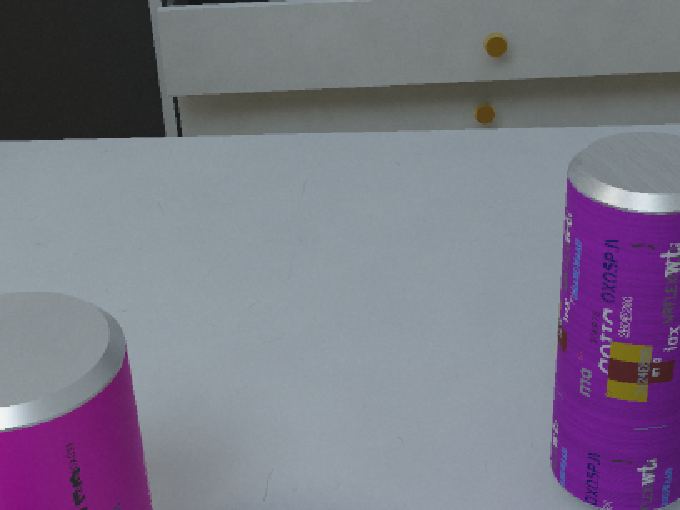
the can at pixel (x=637, y=317) depth ... 41 cm
viewer distance to the spot at (x=444, y=310) ... 58 cm
depth at the spot at (x=587, y=177) ... 40 cm
farthest of the spot at (x=500, y=447) and the spot at (x=362, y=75) ... the spot at (x=362, y=75)
depth to the spot at (x=287, y=212) ... 67 cm
farther one between the spot at (x=210, y=379) and the spot at (x=10, y=487) ... the spot at (x=210, y=379)
the can at pixel (x=637, y=317) to the spot at (x=587, y=177) straight line ... 5 cm
range the spot at (x=210, y=379) to the spot at (x=10, y=487) ... 21 cm
